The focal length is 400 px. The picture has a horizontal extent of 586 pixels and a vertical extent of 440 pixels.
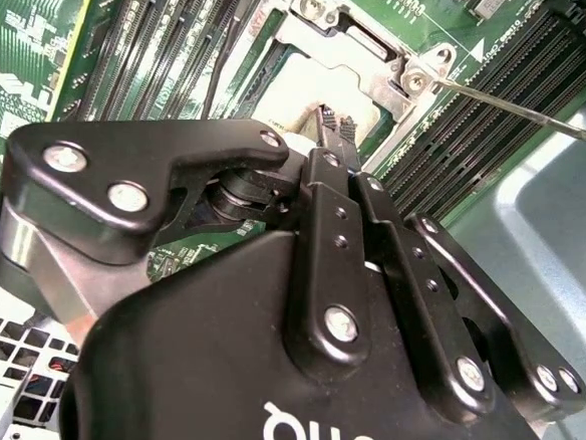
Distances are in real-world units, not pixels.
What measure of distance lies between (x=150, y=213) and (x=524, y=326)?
0.318ft

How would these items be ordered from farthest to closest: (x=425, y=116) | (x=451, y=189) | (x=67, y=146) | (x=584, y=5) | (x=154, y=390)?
(x=451, y=189), (x=425, y=116), (x=584, y=5), (x=67, y=146), (x=154, y=390)

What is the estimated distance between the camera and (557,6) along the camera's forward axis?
0.130 metres

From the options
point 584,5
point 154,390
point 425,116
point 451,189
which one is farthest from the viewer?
point 451,189

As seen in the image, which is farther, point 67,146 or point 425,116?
point 425,116

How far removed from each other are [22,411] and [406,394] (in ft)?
0.752

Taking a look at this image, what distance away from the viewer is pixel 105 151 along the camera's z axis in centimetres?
7.9

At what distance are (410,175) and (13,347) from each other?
241mm

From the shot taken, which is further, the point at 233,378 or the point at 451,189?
the point at 451,189

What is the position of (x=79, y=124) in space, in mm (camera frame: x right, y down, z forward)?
(-43, -20, 81)

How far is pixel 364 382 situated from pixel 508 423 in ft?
0.113

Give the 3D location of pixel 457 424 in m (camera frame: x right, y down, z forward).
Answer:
(0.030, 0.037, 0.071)

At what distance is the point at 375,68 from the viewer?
14.3cm

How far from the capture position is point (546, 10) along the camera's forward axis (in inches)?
5.28

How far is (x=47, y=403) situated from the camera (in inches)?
8.69

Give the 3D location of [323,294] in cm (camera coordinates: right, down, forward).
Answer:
(0.6, 1.4, 7.2)

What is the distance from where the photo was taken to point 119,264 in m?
0.075

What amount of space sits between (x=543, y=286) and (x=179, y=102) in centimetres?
15.3

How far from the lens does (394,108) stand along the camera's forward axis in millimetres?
151

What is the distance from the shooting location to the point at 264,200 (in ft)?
0.396

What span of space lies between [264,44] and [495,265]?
0.420 feet

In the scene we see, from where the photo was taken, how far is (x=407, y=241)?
0.105m

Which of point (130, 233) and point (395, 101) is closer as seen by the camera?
point (130, 233)
